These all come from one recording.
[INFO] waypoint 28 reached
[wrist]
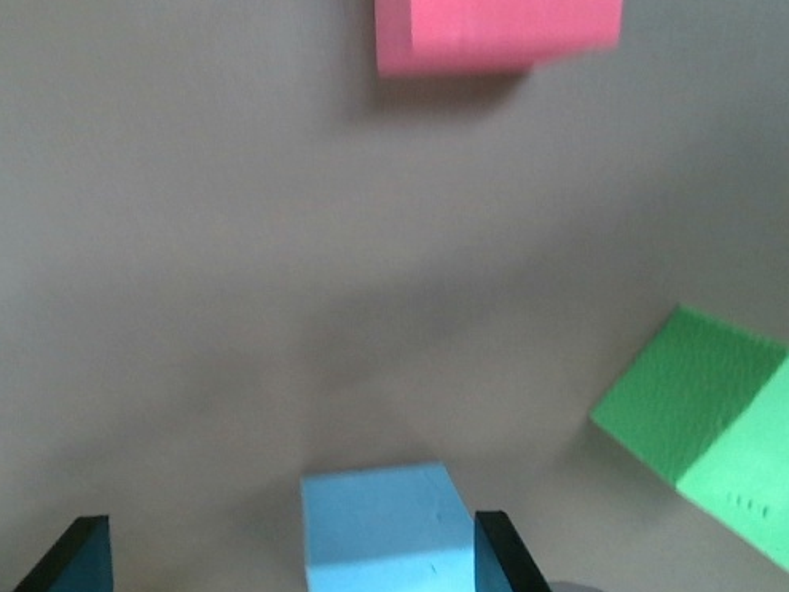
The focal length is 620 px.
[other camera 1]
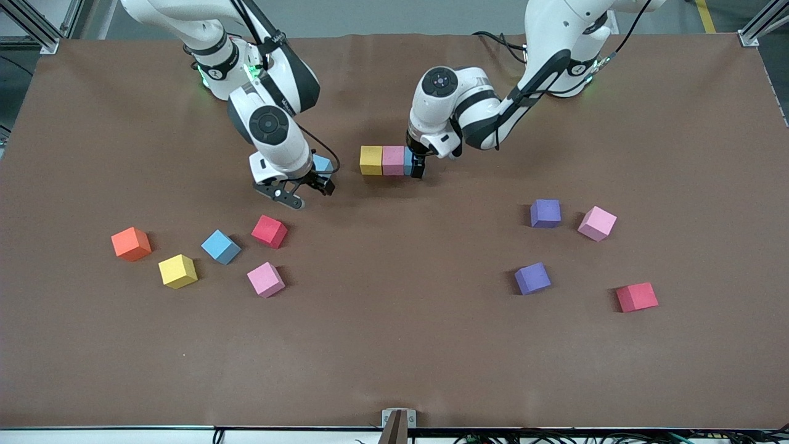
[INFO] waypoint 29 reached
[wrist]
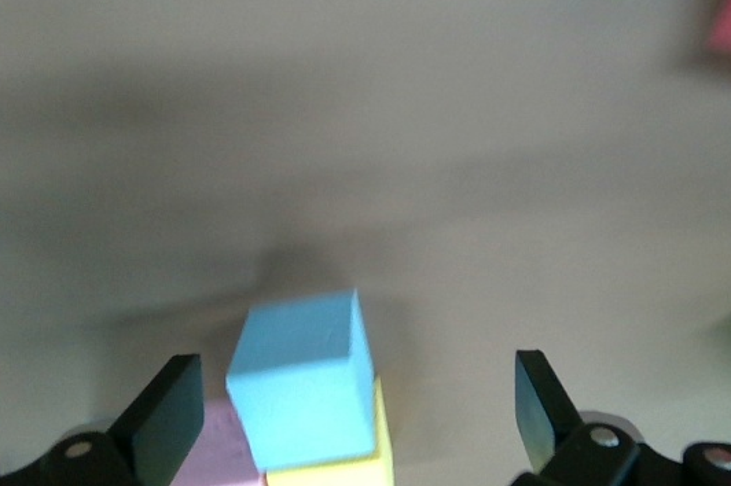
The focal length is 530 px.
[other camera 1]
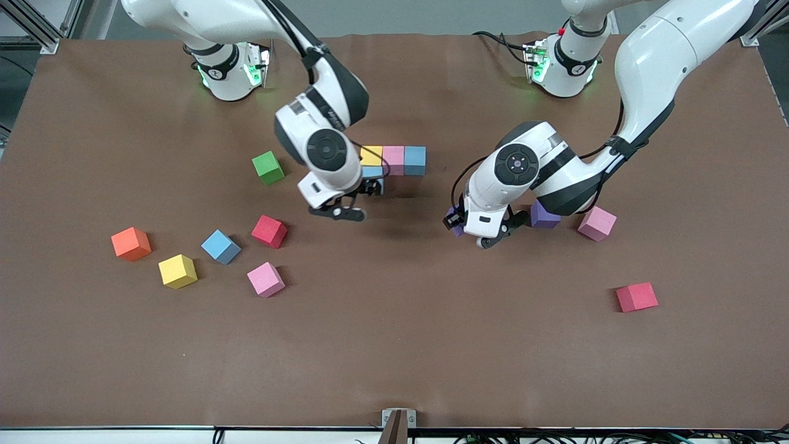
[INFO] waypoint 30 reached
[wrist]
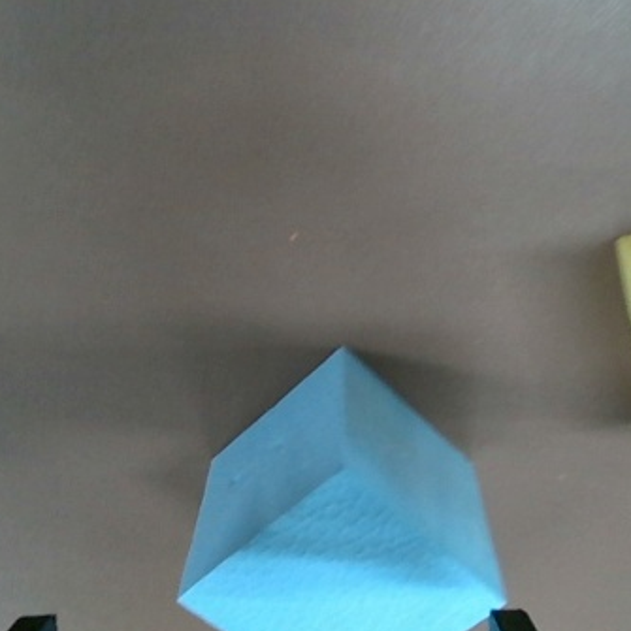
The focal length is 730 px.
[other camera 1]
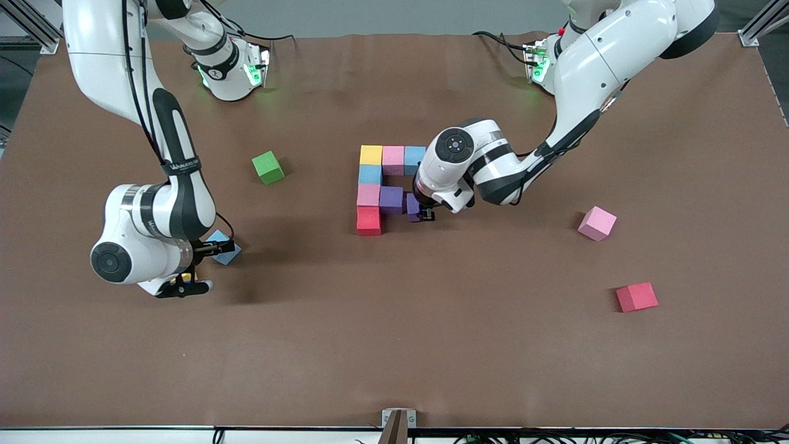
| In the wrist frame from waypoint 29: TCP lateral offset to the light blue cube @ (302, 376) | 1.2 in left |
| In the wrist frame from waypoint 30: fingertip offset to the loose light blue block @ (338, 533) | 0.6 in right, 0.7 in up and 0.4 in forward |
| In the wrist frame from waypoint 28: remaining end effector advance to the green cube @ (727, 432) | 1.6 in |
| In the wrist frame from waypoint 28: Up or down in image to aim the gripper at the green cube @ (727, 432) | Up |
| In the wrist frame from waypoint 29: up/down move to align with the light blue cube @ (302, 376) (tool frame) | 1.6 in down |
